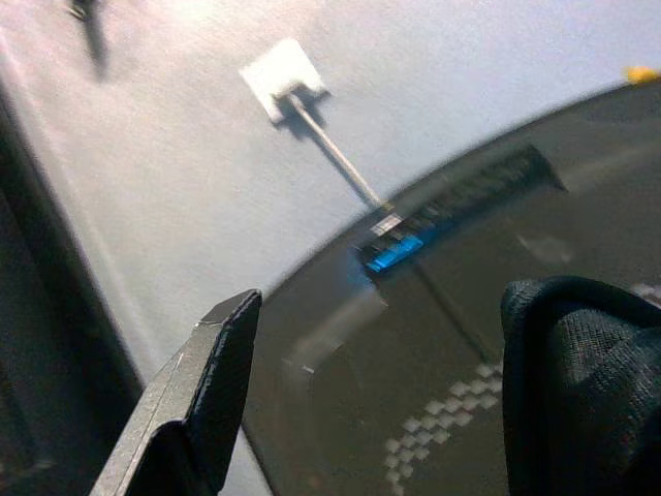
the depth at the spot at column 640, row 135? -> 0.287 meters.
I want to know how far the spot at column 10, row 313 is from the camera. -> 0.443 meters.
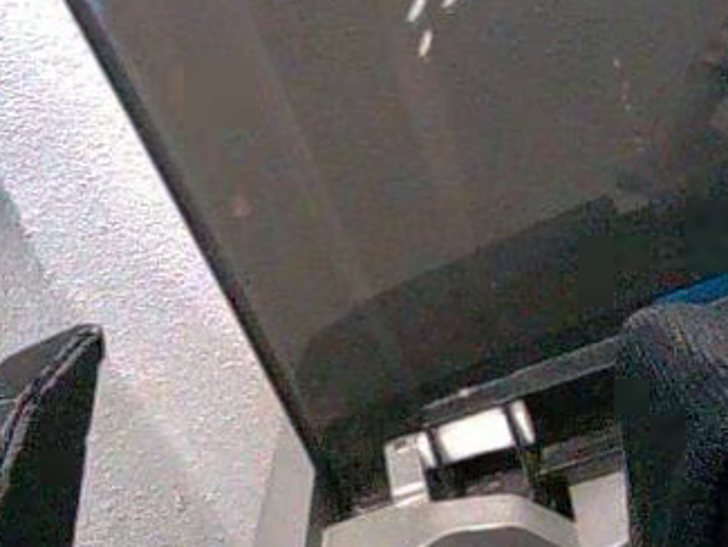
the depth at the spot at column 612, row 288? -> 0.271 meters.
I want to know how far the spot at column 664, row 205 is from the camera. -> 0.260 meters.
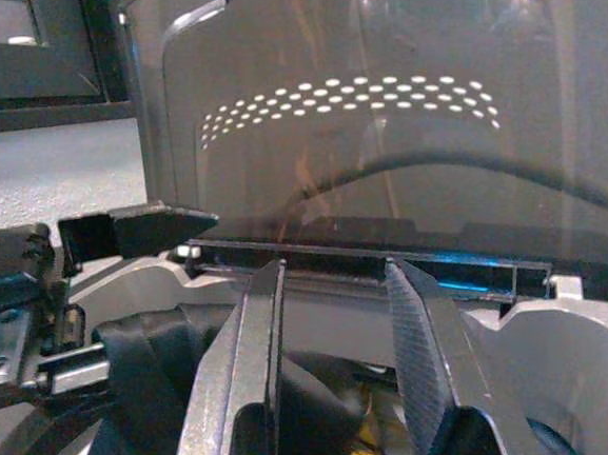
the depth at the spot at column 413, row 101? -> 0.308 meters.
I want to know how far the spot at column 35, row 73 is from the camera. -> 0.517 meters.
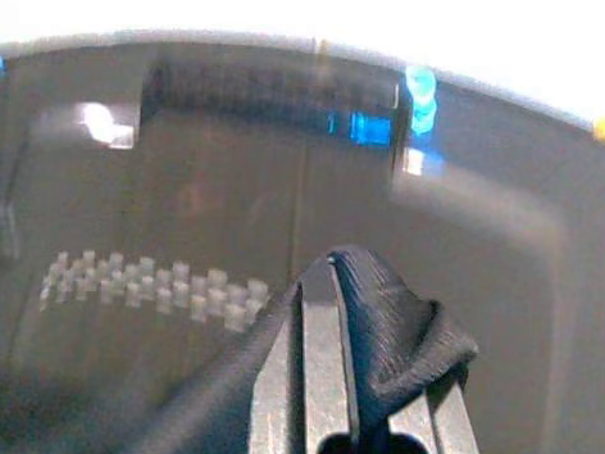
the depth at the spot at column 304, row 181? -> 0.305 meters.
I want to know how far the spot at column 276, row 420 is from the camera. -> 0.070 meters.
